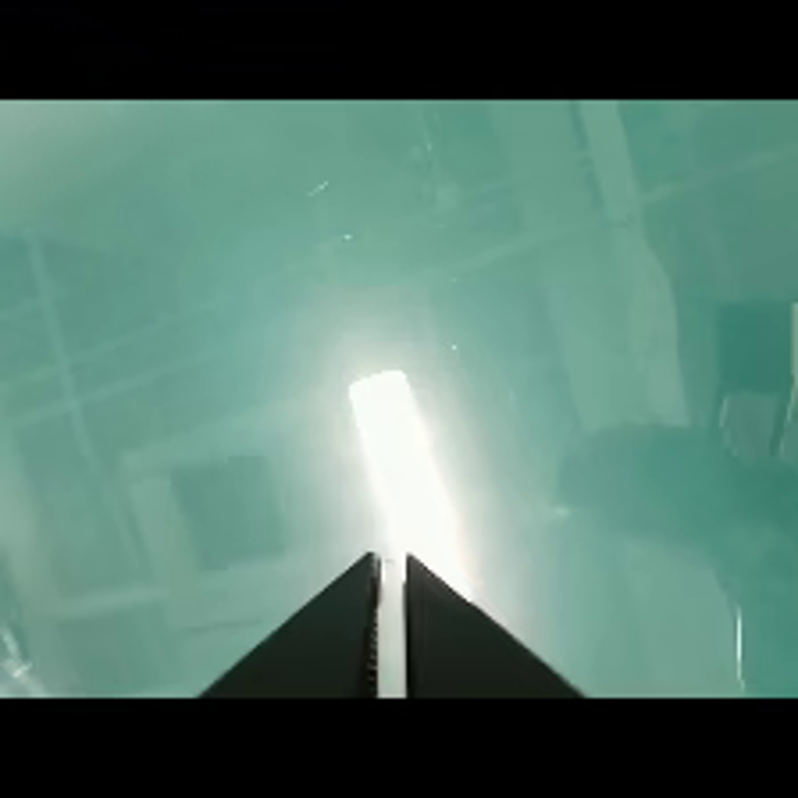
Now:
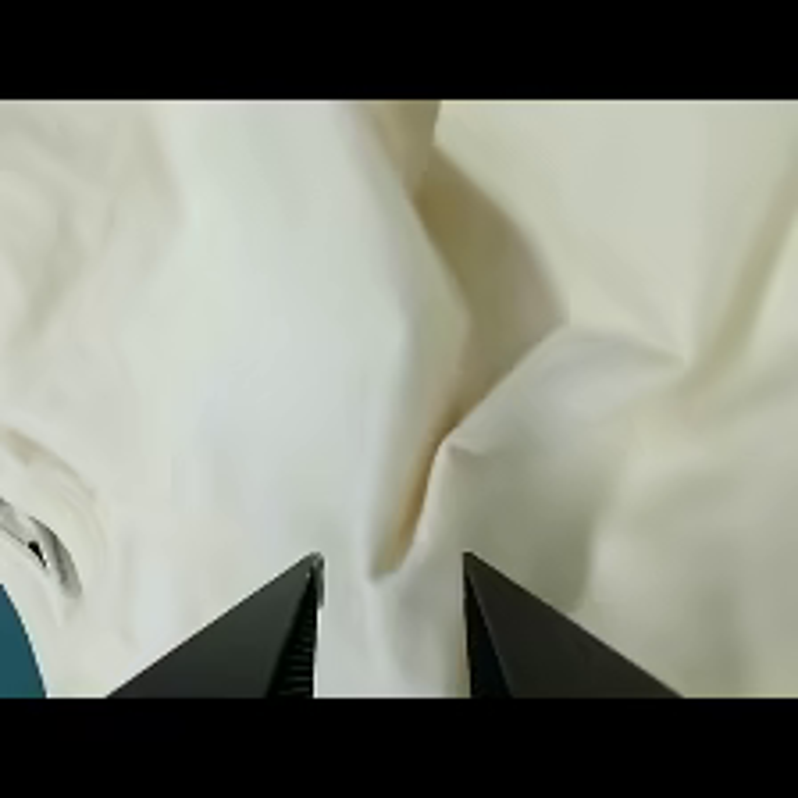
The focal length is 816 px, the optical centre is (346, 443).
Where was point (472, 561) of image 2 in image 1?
on the gripper
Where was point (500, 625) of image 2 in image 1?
on the gripper
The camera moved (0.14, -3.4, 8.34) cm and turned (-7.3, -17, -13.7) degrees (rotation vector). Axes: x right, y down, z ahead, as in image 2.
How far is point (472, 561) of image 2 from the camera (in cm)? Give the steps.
Same point in image 1: it moves with the camera, so can't triangulate
Depth by eye ≈ 16.2 cm
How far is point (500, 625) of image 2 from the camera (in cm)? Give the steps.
Same point in image 1: it moves with the camera, so can't triangulate
Depth by eye ≈ 13.1 cm
